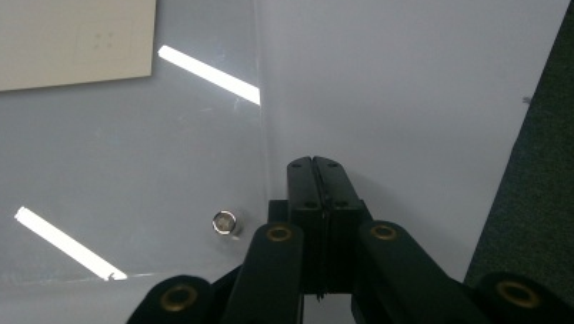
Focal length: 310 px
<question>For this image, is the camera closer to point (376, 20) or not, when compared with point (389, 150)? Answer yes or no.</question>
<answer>no</answer>
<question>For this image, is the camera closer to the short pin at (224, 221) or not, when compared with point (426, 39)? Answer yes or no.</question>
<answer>yes</answer>
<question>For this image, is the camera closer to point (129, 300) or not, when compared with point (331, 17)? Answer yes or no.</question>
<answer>yes</answer>
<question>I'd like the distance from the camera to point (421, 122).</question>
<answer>approximately 0.131 m</answer>
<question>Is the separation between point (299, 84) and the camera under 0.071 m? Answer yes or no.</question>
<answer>no</answer>
